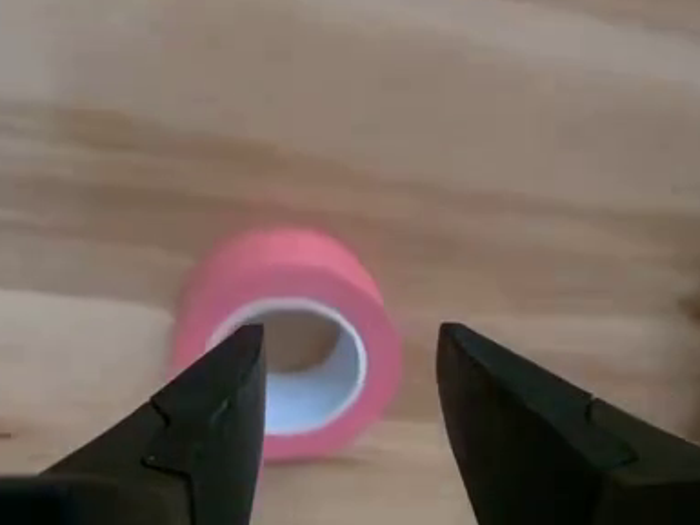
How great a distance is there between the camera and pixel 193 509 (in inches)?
2.34

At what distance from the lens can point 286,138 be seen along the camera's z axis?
0.16 metres

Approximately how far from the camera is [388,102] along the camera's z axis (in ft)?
0.52

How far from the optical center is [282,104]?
155mm

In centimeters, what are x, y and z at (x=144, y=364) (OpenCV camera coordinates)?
(-6.4, 3.2, 17.9)

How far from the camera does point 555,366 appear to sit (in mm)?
208

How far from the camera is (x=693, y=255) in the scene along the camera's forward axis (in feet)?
0.65

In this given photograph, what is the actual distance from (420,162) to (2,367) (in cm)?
13.9

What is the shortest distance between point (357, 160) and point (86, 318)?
0.09 metres

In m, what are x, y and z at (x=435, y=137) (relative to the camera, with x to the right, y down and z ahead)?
(0.023, -0.035, 0.166)

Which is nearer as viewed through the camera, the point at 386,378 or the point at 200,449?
the point at 200,449

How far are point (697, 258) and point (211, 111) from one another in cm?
16.1

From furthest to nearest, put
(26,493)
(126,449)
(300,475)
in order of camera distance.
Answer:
(300,475)
(126,449)
(26,493)

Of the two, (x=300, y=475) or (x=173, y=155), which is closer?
(x=173, y=155)

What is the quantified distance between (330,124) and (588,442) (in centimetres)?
11.3

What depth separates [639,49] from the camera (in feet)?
0.55

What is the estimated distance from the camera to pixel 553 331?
0.20 m

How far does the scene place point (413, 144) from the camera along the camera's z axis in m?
0.17

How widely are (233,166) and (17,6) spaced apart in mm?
65

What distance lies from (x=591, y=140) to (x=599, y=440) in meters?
0.13

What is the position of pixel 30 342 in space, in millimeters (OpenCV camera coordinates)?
(-96, 24, 169)

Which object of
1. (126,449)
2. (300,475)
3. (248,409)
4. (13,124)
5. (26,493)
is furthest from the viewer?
(300,475)
